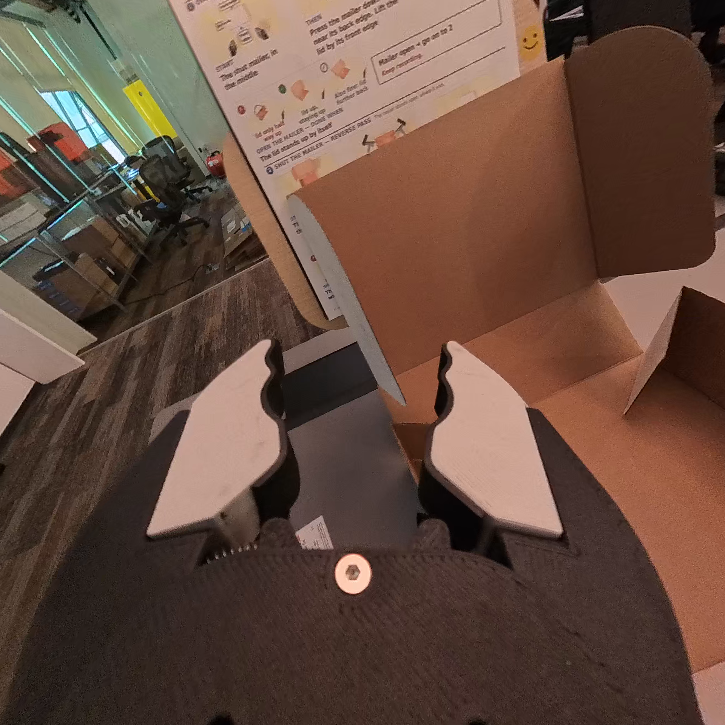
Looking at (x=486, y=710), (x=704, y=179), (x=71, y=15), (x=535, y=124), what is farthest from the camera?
(x=71, y=15)

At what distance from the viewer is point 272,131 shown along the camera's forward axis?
0.292 metres

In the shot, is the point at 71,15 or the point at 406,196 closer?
the point at 406,196

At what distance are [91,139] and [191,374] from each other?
482.9 centimetres

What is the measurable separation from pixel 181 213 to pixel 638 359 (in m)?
4.891

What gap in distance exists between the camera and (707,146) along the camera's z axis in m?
0.251

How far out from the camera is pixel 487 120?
30.4 cm

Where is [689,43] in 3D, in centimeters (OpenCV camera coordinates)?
(24.9, -24.2, 23.1)

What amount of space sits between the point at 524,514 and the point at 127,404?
250.2 centimetres

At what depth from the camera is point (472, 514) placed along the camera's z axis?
63mm

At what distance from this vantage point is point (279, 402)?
4.09 inches

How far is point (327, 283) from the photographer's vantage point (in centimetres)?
33.3

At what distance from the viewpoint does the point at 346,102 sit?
29.1 cm

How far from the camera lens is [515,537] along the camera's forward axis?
0.059 metres

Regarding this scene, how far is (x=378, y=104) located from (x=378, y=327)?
0.719 ft

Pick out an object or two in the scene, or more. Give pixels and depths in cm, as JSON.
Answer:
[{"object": "dark mat", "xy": [345, 451], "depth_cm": 41.5}, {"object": "brown cardboard mailer box", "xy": [647, 471], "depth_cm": 29.3}, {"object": "instruction poster", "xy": [353, 78], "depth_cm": 28.5}]

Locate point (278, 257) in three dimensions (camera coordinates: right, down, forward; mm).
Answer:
(-96, -119, 344)
